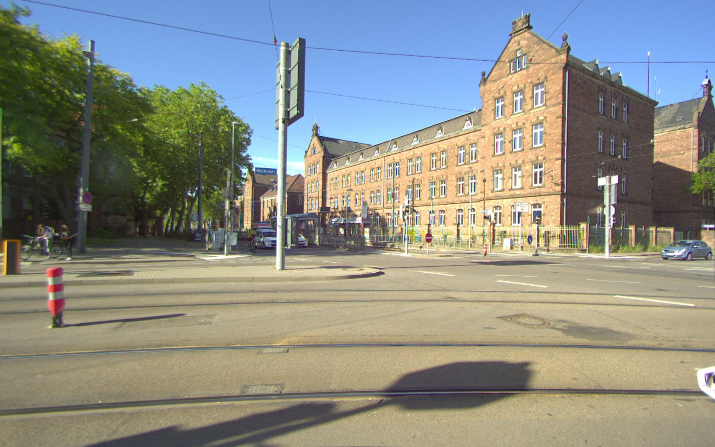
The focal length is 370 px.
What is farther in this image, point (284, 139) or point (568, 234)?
point (568, 234)

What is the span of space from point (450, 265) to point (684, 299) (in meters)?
6.99

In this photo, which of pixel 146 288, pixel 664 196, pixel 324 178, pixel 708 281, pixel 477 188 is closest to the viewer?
pixel 146 288

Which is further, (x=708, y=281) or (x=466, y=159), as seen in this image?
(x=466, y=159)

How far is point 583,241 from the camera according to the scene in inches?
1298

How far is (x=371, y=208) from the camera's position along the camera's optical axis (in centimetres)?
6332

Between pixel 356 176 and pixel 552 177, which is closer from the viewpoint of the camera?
pixel 552 177

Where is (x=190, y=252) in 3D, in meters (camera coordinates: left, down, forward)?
(8.80, 1.30, 18.96)

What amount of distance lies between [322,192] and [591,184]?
168 feet

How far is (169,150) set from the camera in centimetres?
3664

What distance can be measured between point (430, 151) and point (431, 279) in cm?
4375

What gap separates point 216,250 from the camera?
67.4 feet

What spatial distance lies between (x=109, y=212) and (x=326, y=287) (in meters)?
60.8

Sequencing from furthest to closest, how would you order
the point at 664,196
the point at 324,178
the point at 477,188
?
the point at 324,178 > the point at 664,196 > the point at 477,188

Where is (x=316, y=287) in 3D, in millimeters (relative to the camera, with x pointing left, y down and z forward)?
(1049, 1401, 8797)

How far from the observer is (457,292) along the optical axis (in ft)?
27.5

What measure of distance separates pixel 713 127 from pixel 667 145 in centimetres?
934

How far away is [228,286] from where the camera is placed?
857 cm

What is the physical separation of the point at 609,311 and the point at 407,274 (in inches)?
214

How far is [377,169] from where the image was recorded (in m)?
62.9

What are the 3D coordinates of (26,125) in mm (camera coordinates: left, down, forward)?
(15417, -4488, 16967)

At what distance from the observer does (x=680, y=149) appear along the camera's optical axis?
53843mm

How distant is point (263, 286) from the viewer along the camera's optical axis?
873cm
